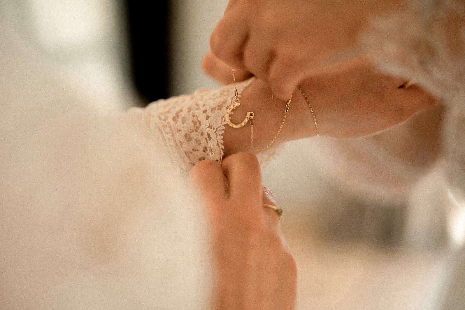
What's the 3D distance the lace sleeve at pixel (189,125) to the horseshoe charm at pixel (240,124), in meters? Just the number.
0.038
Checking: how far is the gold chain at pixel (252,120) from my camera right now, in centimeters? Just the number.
40.7
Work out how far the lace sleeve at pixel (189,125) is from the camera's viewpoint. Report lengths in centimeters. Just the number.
40.6
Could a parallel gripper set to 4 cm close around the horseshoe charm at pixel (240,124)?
yes
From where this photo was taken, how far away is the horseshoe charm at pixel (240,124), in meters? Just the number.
0.405
